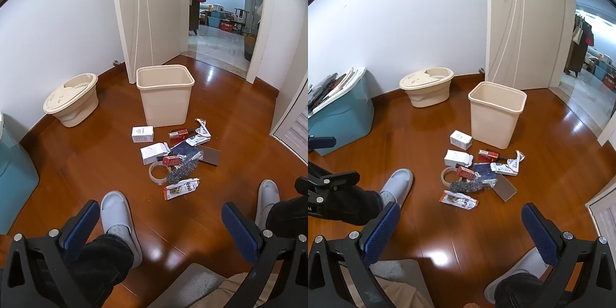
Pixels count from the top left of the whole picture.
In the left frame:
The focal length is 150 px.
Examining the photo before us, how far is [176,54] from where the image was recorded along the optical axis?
1.30 metres

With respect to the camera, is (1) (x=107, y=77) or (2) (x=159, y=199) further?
(1) (x=107, y=77)

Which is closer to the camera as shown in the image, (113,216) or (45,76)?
(113,216)

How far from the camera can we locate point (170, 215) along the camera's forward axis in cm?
51.9

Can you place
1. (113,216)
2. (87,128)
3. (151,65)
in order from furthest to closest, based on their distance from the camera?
(151,65) → (87,128) → (113,216)

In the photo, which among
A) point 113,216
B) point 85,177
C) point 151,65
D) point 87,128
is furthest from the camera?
point 151,65

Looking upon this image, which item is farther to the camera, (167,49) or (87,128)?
(167,49)

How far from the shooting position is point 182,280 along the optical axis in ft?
0.94

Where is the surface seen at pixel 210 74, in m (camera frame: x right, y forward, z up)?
(0.472, 1.069, 0.691)

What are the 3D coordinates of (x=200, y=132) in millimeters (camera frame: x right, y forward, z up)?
(217, 670, 101)

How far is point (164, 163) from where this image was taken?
586mm

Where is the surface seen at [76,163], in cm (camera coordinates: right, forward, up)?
(-40.0, 68.2, -4.5)

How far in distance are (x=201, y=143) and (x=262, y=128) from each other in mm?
466

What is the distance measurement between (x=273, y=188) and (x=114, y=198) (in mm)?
673

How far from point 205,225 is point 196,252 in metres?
0.11

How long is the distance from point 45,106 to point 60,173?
0.41m

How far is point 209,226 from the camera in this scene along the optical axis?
0.48 metres

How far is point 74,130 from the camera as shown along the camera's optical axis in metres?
0.81

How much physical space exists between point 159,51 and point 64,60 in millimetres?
764

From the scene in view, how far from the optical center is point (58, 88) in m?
0.76

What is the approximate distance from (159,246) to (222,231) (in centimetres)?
24.7

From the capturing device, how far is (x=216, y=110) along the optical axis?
31.62 inches

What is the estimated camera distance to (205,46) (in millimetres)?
1603
